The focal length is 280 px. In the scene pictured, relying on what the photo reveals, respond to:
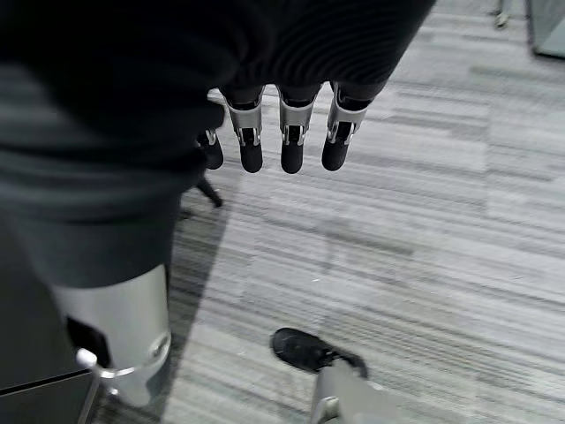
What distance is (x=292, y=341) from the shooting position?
1.769 ft

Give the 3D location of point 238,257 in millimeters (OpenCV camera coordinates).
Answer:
(-73, 75, 631)

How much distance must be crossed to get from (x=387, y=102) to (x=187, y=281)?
2.138 feet

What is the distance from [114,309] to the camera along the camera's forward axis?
0.063 meters

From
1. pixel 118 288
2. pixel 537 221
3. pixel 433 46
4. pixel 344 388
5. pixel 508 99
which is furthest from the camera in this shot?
pixel 433 46

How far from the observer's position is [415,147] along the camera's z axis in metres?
0.649

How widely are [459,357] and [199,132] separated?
0.632 m

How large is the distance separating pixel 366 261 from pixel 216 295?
1.093ft

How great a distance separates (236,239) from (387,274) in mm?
336

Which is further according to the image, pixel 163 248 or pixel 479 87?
pixel 479 87

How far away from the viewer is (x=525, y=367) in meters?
0.490

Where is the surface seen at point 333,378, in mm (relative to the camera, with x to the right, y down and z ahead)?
(70, 173, 313)

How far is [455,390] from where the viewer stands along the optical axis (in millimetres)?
494

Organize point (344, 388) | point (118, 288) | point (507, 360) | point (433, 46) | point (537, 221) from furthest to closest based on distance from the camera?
point (433, 46) > point (537, 221) > point (507, 360) > point (344, 388) > point (118, 288)

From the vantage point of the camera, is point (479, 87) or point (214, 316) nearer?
point (214, 316)

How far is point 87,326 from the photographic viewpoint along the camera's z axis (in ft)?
0.207

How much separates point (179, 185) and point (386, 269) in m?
0.583

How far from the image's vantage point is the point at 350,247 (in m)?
0.598

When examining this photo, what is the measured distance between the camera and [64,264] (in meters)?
0.054

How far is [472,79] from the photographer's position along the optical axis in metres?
0.684

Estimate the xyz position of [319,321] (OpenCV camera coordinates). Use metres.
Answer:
(0.098, 0.197, 0.562)

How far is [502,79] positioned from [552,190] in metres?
0.297
